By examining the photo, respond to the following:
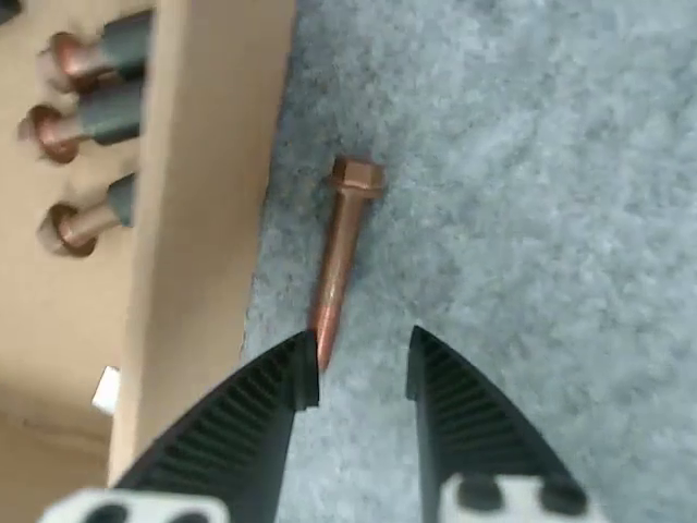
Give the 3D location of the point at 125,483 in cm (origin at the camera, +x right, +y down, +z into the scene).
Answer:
(-3.3, 3.3, 7.3)

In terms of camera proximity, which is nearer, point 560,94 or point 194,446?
point 194,446

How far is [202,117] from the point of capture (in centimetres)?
11.6

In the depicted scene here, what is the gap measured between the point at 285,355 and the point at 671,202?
12.1 centimetres

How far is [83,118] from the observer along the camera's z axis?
0.520 feet

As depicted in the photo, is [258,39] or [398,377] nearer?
[258,39]

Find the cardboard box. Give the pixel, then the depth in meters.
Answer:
(196, 217), 0.126 meters

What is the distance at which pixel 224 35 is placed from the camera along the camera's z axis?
116 mm

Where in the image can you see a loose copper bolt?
(345, 240)

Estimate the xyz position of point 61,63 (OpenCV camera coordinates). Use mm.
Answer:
(-90, -63, 156)

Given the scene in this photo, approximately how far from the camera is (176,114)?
0.10 metres

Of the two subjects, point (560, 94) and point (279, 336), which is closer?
point (560, 94)

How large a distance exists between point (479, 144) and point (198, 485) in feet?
0.40

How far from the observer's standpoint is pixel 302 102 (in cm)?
16.2

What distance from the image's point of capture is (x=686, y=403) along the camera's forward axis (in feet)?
0.51

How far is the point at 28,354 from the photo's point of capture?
200mm

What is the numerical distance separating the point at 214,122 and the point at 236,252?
0.157 ft

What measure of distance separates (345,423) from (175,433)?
0.333 feet

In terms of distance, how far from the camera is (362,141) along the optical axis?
0.525 ft
